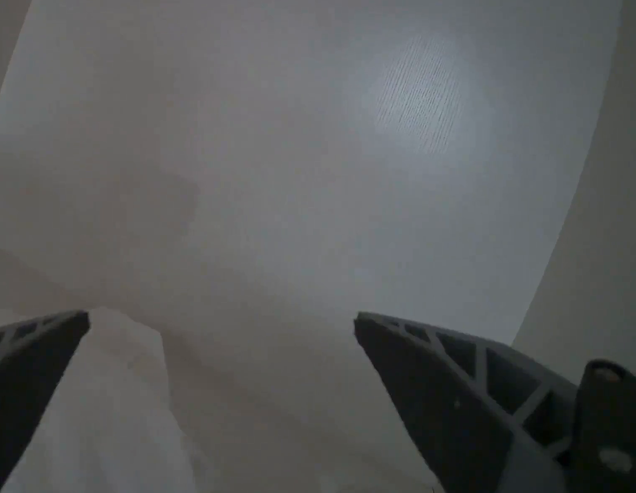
The spot at (496, 351) or the spot at (11, 115), which one's closer?
Answer: The spot at (496, 351)
I want to know how far the spot at (431, 134) is from the camera.
Answer: 54.2 centimeters
What's the depth of the spot at (277, 113) in this frame?
Answer: 56.6 centimeters
distance camera the spot at (472, 302)
Answer: 55.1 centimeters
Find the depth of the spot at (247, 376).
Answer: 60.3 centimeters
